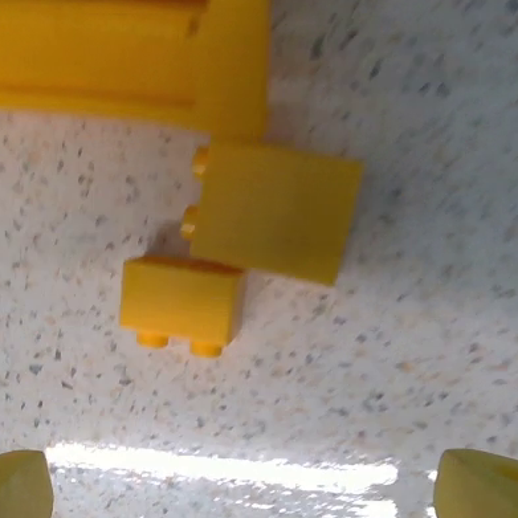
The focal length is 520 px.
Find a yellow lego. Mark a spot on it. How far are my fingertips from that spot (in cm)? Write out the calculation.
Where the fingertips would meet: at (241, 476), depth ≈ 9.3 cm
Yellow lego: at (188, 298), depth ≈ 13.8 cm
Forward = object depth - fingertip depth = 13.8 - 9.3 = 4.5 cm
Right of the fingertips ≈ -1.3 cm
Down from the fingertips ≈ -3.1 cm
Total distance = √(forward² + right² + down²) = √(4.5² + (-1.3)² + (-3.1)²) = 5.6 cm
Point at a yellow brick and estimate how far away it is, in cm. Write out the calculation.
Pixel: (277, 206)
Edge pixels: (201, 195), (349, 224)
Span in pixels = √((349 - 201)² + (224 - 195)²) = 151 px
Real span ≈ 3.8 cm
Distance = focal length · real span / span in pixels = 520 · 3.8 / 151 = 13.1 cm
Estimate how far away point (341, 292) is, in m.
0.145
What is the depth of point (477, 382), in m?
0.141
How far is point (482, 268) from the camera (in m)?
0.136
